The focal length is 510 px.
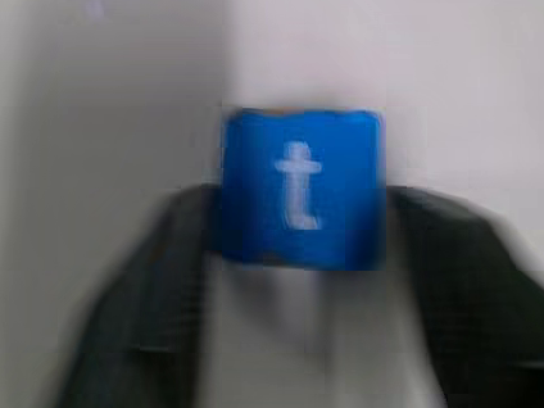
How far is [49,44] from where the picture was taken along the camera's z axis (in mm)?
123

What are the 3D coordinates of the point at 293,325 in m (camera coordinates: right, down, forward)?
(0.004, 0.025, 0.110)

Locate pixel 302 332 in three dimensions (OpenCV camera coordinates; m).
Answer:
(0.006, 0.027, 0.109)

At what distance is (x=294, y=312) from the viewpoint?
110mm

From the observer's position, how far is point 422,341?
92mm

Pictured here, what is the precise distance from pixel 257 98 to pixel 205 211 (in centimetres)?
4.0

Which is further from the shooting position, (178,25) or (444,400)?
(178,25)

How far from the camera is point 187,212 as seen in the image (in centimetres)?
8.9

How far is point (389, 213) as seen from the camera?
0.381ft

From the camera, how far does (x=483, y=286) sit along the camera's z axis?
73 mm

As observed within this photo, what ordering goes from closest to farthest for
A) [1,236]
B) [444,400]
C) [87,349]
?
1. [87,349]
2. [444,400]
3. [1,236]

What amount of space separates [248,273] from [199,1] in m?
0.071

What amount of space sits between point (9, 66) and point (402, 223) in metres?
0.102

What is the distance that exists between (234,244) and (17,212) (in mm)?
55

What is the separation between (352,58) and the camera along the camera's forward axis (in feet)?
0.421

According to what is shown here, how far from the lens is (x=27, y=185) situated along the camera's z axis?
115mm

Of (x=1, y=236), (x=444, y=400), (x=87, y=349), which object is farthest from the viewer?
(x=1, y=236)

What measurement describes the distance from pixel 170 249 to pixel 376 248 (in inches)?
1.80

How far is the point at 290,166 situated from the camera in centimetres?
9.8

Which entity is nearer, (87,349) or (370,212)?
(87,349)

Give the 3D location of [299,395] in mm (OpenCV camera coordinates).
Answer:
(5, 38, 106)

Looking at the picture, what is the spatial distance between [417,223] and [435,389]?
0.028m
